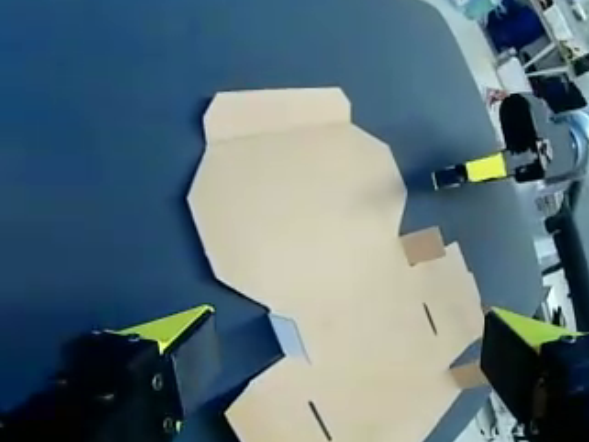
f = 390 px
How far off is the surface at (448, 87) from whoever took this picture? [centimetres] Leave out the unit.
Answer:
62.3
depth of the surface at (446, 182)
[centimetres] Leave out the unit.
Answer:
41.9
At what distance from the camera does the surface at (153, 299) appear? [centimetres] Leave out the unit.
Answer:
24.5
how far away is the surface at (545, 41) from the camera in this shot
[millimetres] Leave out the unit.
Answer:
3270
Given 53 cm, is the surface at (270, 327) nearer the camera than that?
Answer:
yes
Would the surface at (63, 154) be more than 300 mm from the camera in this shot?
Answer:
no
